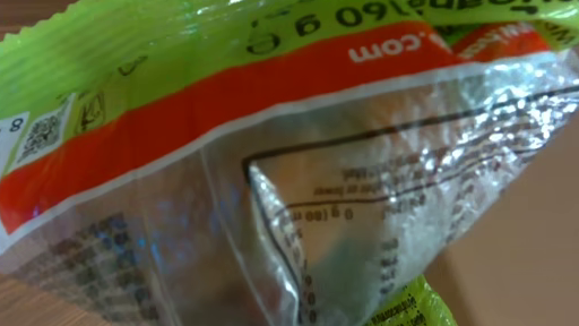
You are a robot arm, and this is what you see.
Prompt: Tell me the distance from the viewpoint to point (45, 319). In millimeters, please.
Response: about 197 mm

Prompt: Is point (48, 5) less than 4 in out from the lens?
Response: nope

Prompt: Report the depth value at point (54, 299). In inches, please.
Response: about 7.9 in

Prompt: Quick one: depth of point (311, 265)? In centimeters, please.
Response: about 6.3 cm

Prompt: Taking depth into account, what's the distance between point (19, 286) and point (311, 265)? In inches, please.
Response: about 7.9 in

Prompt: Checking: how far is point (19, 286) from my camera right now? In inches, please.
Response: about 7.6 in

